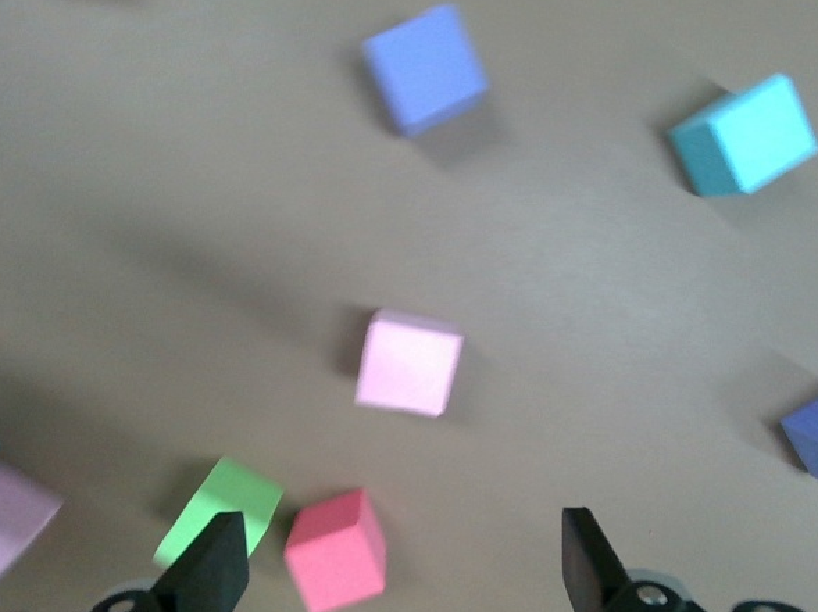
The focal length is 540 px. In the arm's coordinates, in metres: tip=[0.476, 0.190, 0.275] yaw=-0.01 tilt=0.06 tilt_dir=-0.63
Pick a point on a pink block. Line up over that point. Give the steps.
Pink block: pixel (409, 362)
Spot straight below the gripper: (407, 357)
Offset right in the picture ≈ 0.001 m
Offset up in the picture ≈ -0.004 m
Picture right, in the arm's axes = (cos(yaw), sin(yaw)) = (cos(-0.01), sin(-0.01)) = (1.000, -0.010)
Picture up, in the arm's axes = (-sin(yaw), cos(yaw)) = (0.010, 1.000)
Move = offset right × picture right + offset up × picture up = 0.001 × (1.000, -0.010) + (-0.004) × (0.010, 1.000) = (0.001, -0.004) m
Target = tip + move = (0.476, 0.190) + (0.001, -0.004) = (0.477, 0.186) m
Length of the move = √(0.001² + (-0.004)²) = 0.004 m
Lined up before the move (within 0.02 m)? 0.004 < 0.02, so yes
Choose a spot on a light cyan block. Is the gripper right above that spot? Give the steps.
Light cyan block: pixel (746, 135)
Spot straight below the gripper: (407, 357)
Offset right in the picture ≈ 0.244 m
Offset up in the picture ≈ 0.154 m
Picture right, in the arm's axes = (cos(yaw), sin(yaw)) = (cos(-0.01), sin(-0.01)) = (1.000, -0.010)
Picture up, in the arm's axes = (-sin(yaw), cos(yaw)) = (0.010, 1.000)
Move = offset right × picture right + offset up × picture up = 0.244 × (1.000, -0.010) + 0.154 × (0.010, 1.000) = (0.246, 0.152) m
Target = tip + move = (0.476, 0.190) + (0.246, 0.152) = (0.722, 0.342) m
Length of the move = √(0.246² + 0.152²) = 0.289 m
Lined up (within 0.02 m)? 0.289 ≥ 0.02, so no
